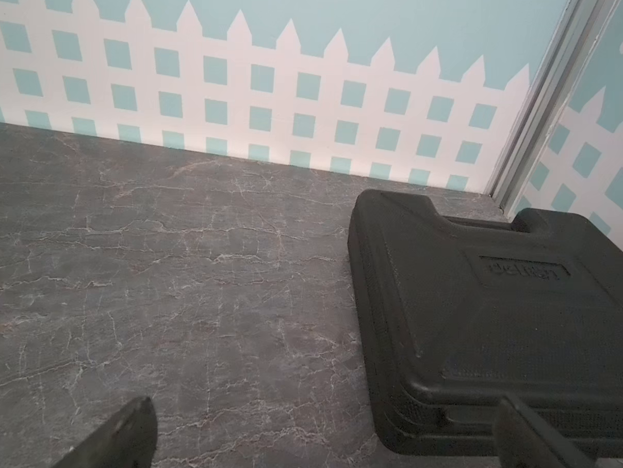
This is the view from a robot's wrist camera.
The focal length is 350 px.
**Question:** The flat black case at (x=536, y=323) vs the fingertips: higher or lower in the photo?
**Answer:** higher

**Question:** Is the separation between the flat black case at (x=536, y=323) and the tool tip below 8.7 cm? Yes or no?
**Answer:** no

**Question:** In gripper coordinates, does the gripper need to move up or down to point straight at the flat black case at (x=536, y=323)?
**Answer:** down

